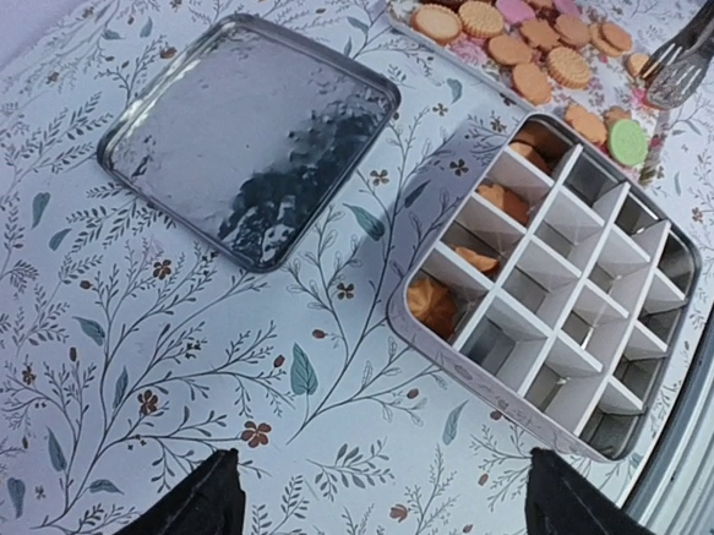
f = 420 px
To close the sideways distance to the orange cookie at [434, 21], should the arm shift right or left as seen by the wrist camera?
right

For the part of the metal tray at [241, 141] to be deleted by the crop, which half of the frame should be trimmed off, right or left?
left

